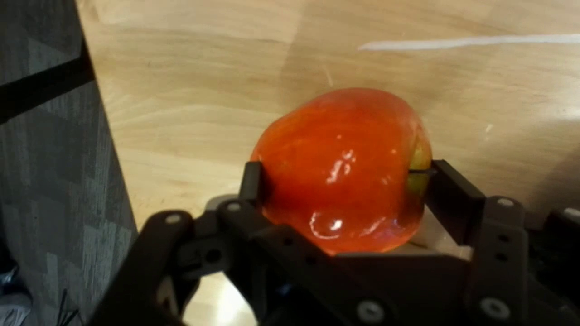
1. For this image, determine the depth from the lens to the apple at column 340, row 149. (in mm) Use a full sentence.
The estimated depth of the apple at column 340, row 149 from the camera is 132 mm.
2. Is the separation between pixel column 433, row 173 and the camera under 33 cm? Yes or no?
Yes
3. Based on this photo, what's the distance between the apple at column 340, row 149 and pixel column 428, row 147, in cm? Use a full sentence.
A string stretched from the apple at column 340, row 149 to pixel column 428, row 147 would measure 4.9 cm.
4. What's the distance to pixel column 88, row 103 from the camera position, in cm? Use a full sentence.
Seen from the camera, pixel column 88, row 103 lies at a depth of 124.9 cm.
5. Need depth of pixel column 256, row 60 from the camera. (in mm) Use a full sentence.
In this image, the depth of pixel column 256, row 60 is roughly 187 mm.
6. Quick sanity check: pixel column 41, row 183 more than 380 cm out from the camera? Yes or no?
No
